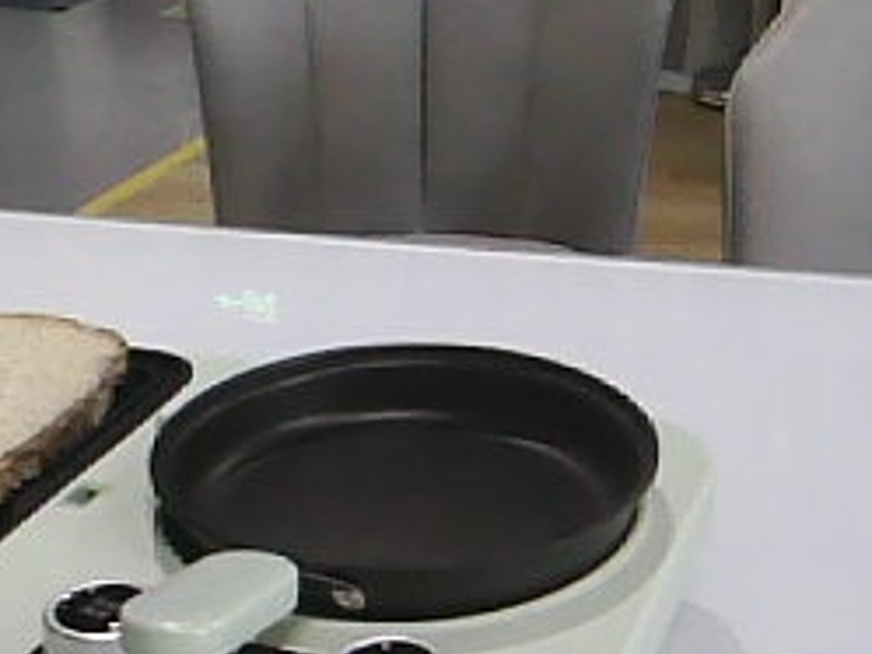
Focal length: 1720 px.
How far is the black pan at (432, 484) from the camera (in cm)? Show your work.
Actual span ≈ 15.6 cm
Edges: (155, 480), (649, 480)
Span in the image = 649 - 155 = 494 px
Depth = focal length × actual span / span in the image = 1720 × 15.6 / 494 = 54.3 cm
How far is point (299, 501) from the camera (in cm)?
56.9
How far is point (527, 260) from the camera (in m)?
0.939
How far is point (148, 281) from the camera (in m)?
0.939
